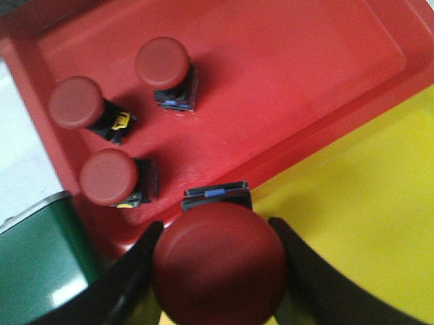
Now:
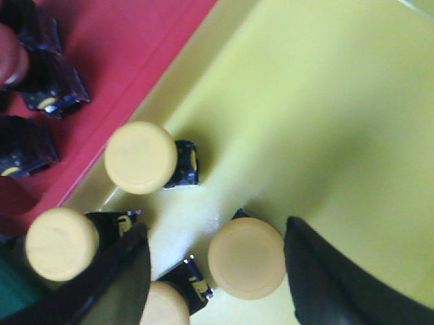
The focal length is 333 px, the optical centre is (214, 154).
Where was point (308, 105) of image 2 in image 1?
[383, 237]
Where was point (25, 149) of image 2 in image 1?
[146, 188]
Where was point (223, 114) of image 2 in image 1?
[309, 214]
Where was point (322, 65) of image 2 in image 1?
[405, 208]
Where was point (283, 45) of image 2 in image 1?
[379, 178]
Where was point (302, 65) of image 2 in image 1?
[389, 202]
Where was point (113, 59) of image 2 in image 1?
[234, 131]
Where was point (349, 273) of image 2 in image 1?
on the gripper
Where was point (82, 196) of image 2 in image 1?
hidden
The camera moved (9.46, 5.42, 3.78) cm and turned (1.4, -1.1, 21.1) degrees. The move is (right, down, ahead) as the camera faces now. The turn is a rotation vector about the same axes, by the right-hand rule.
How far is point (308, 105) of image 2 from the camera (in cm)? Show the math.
In image 1: (383, 237)
Lens distortion: small
Corrected for the turn = (383, 237) rotated by (-1.4, 1.1, -21.1) degrees = (412, 178)
Disparity in x = 412 − 308 = 104 px
Pixels from centre = 412 − 214 = 198 px
Depth = (focal length × move right − pixels from centre × move ahead) ÷ disparity = (333 × 9.46 − 198 × 3.78) ÷ 104 = (3150.18 − 748.44) ÷ 104 = 2401.74 ÷ 104 = 23.1 cm
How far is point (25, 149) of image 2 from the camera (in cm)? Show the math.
In image 1: (146, 188)
Lens distortion: small
Corrected for the turn = (146, 188) rotated by (-1.4, 1.1, -21.1) degrees = (171, 217)
Disparity in x = 171 − 25 = 146 px
Pixels from centre = 171 − 214 = -43 px
Depth = (focal length × move right − pixels from centre × move ahead) ÷ disparity = (333 × 9.46 − (-43) × 3.78) ÷ 146 = (3150.18 − (-162.54)) ÷ 146 = 3312.72 ÷ 146 = 22.7 cm
